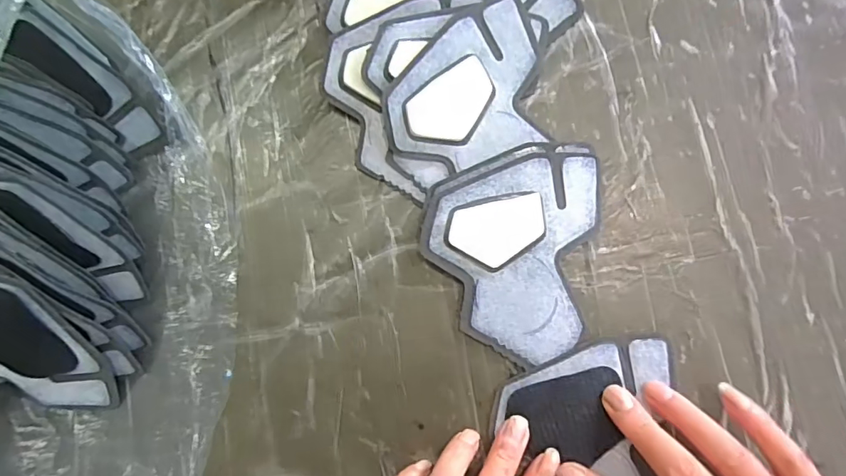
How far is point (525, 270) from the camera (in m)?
0.282
